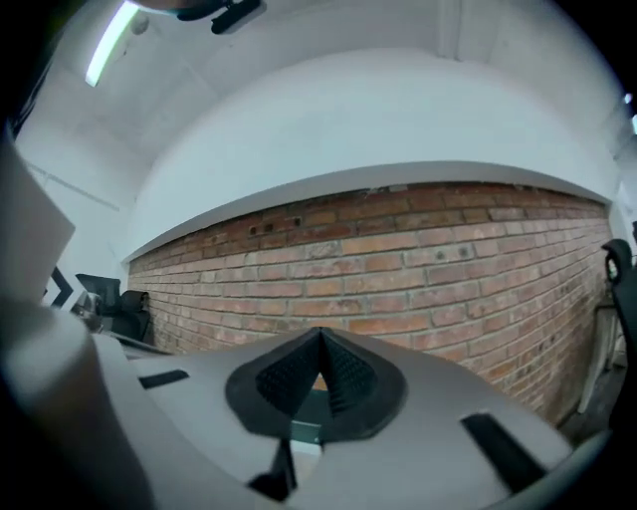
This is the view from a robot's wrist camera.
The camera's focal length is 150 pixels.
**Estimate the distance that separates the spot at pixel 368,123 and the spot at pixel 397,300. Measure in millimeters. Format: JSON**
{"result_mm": 534}

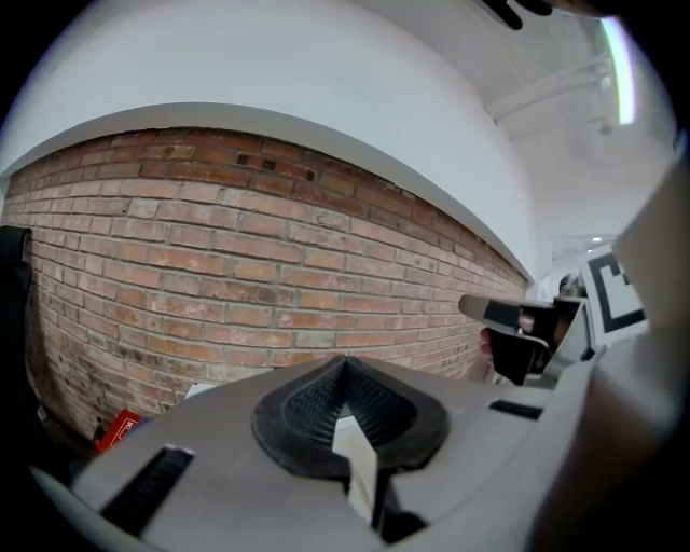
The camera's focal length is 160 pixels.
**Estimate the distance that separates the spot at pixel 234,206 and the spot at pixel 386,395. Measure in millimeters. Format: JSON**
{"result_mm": 479}

